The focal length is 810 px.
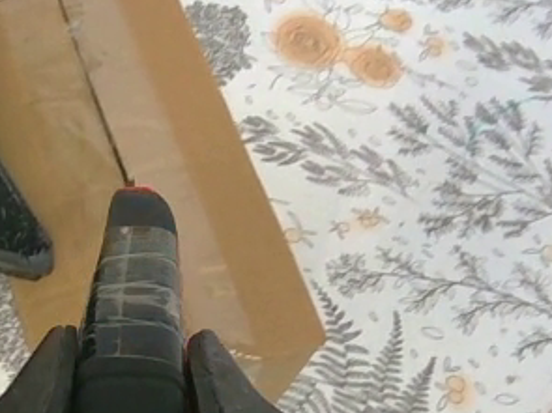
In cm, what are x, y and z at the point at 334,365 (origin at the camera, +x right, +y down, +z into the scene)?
(2.6, 7.7, 39.6)

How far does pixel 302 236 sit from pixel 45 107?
174mm

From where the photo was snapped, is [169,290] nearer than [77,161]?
Yes

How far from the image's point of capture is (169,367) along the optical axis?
125mm

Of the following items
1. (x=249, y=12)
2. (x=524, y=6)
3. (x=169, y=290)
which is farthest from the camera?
(x=524, y=6)

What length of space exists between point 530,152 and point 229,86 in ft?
0.558

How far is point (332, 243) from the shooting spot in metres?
0.427

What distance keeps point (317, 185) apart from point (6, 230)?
0.221 meters

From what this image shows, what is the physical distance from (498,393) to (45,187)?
0.807 ft

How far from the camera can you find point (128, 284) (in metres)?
0.147

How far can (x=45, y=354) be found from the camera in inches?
4.78

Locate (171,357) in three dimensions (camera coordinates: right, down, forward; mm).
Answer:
(-17, 24, 129)

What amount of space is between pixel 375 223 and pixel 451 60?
0.404ft

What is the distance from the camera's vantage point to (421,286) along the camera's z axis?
0.425m

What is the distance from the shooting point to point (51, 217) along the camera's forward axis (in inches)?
10.65

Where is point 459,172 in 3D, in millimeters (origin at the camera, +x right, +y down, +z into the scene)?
(96, -18, 463)

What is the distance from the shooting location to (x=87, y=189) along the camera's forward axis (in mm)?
278

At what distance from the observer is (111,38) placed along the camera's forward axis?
12.20 inches

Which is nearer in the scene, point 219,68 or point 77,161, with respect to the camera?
point 77,161

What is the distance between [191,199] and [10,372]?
146 millimetres

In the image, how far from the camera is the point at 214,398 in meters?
0.105

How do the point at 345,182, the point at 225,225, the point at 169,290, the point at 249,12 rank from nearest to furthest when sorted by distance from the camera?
1. the point at 169,290
2. the point at 225,225
3. the point at 345,182
4. the point at 249,12
